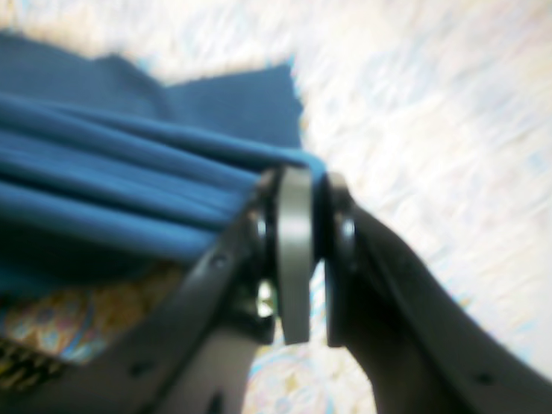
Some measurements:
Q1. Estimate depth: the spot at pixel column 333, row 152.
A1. 45.9 cm

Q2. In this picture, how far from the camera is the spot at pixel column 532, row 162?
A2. 43.4 cm

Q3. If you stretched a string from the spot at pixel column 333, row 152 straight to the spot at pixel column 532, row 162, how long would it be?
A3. 22.1 cm

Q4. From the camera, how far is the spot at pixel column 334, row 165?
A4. 45.2 cm

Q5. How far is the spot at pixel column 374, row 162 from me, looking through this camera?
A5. 45.0 cm

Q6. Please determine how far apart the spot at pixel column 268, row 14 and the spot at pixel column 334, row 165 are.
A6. 23.8 cm

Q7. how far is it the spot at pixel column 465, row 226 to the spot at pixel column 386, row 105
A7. 16.9 cm

